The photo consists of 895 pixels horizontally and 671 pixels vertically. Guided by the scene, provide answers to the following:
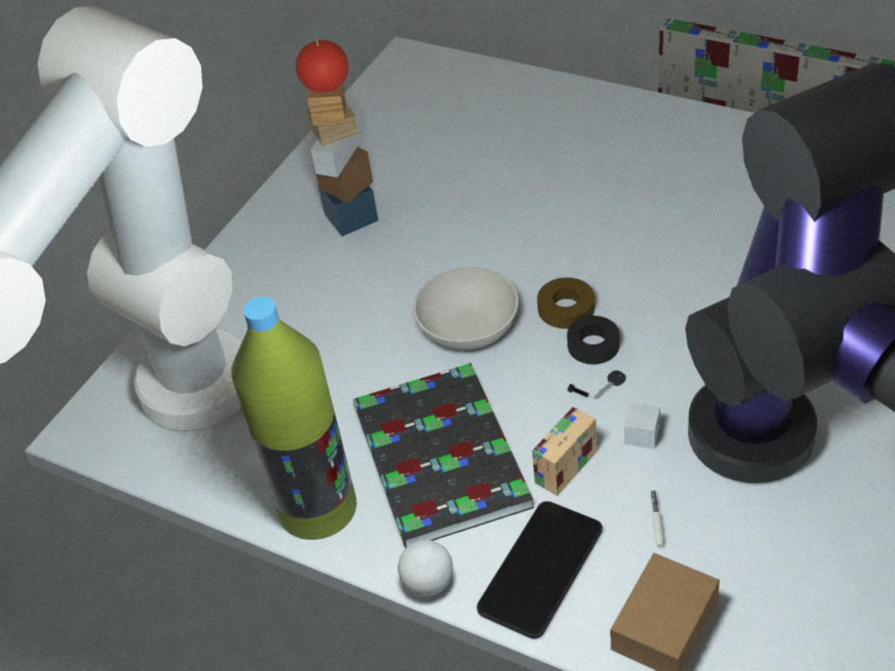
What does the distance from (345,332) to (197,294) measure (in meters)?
0.249

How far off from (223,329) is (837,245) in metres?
0.807

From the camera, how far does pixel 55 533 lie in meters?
2.578

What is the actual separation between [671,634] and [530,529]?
0.660 ft

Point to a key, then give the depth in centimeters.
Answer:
(612, 381), 150.4 centimeters

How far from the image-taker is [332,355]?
1.583 meters

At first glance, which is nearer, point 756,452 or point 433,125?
point 756,452

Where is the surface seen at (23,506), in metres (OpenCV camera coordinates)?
(-0.861, 0.347, 2.633)

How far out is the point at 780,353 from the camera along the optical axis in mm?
1041

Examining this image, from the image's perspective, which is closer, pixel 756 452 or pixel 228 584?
pixel 756 452

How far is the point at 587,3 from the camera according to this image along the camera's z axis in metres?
3.689

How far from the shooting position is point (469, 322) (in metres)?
1.592

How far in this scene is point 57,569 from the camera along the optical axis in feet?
8.258

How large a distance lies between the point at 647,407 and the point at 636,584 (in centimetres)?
23.3

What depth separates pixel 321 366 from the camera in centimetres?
125.8

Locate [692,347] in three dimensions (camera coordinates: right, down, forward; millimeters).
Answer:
(254, 12, 1343)

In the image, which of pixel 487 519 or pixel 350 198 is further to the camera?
pixel 350 198

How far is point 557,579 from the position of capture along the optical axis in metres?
1.322
